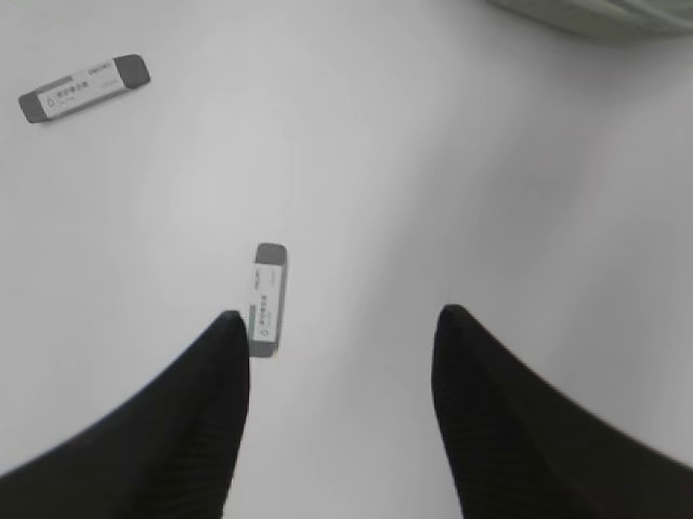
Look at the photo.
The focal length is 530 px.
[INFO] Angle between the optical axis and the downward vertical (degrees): 14
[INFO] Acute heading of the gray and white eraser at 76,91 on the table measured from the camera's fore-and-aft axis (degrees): 66
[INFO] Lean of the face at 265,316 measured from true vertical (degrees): 88
